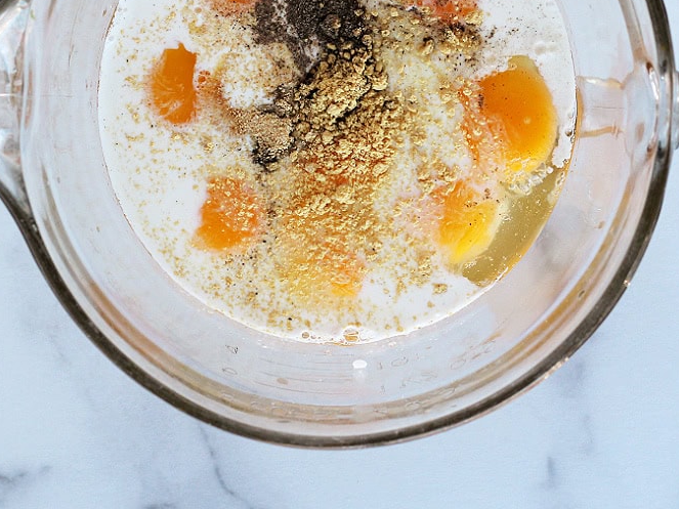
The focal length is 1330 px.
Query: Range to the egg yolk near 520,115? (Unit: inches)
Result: 17.3 inches
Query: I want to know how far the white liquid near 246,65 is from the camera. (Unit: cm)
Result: 43.2 centimeters
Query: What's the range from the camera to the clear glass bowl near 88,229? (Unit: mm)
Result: 433 millimeters
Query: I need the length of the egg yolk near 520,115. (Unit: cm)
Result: 3.8 centimeters
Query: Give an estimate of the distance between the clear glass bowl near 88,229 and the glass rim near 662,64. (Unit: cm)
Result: 18.9 centimeters
